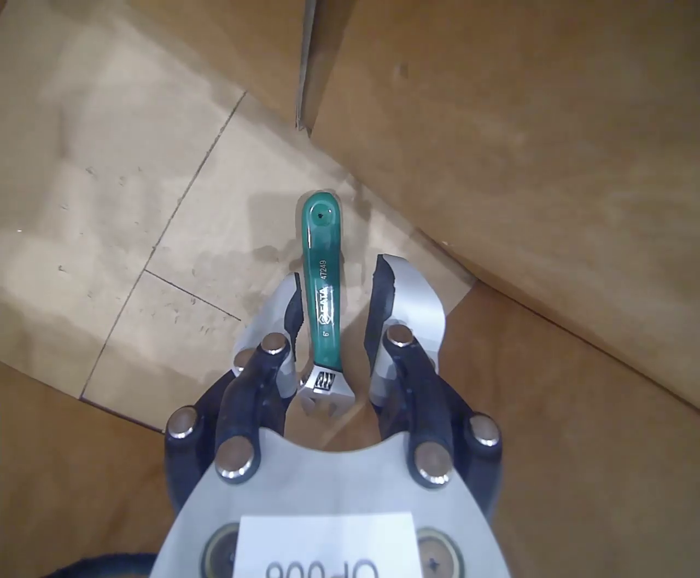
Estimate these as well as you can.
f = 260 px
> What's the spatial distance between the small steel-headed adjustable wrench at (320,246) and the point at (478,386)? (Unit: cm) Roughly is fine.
11
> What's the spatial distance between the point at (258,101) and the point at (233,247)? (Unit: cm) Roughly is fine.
8
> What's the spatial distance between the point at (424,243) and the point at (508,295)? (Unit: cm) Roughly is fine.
6
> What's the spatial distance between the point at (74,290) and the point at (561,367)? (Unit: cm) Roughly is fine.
25
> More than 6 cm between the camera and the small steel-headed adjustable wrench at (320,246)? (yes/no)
Yes.
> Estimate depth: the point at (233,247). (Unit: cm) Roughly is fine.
15
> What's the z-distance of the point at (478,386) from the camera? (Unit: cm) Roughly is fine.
14
